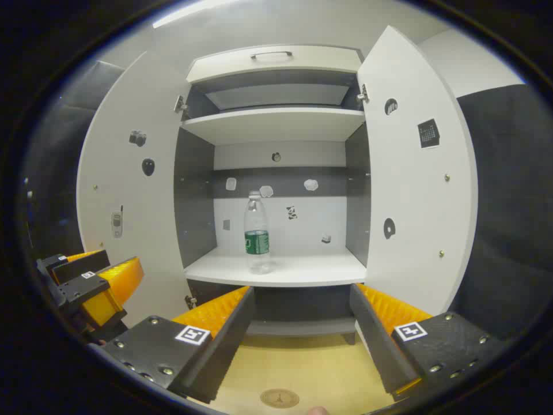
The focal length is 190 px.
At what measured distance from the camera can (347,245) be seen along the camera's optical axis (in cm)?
64.0

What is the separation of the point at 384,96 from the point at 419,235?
29.9 centimetres

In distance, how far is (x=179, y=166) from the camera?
17.81 inches

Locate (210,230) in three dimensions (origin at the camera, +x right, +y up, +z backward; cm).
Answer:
(-25.2, -9.8, -66.3)

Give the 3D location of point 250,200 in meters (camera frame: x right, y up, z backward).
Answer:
(-0.069, 0.022, -0.490)

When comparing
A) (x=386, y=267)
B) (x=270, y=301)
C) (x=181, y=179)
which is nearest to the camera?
(x=386, y=267)

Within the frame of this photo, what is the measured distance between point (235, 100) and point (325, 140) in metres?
0.394

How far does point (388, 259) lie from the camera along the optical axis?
29.0 cm

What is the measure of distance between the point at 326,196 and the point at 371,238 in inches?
12.59

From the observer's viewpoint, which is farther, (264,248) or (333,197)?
(333,197)

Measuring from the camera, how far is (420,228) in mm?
200

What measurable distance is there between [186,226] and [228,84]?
20.61 inches

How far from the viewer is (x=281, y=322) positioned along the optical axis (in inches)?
19.03

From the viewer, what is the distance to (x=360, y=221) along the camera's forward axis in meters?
0.511

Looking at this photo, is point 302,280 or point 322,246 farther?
point 322,246

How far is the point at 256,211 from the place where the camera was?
475 mm

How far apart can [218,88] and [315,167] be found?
0.491 meters

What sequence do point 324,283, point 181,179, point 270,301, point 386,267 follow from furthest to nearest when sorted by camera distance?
1. point 270,301
2. point 181,179
3. point 324,283
4. point 386,267

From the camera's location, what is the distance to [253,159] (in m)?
0.684

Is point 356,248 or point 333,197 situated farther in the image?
point 333,197

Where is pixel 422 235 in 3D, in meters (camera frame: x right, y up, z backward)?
(0.199, -0.043, -0.193)

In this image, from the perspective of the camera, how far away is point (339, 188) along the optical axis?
2.175 ft

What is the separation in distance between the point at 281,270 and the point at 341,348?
41.1 centimetres
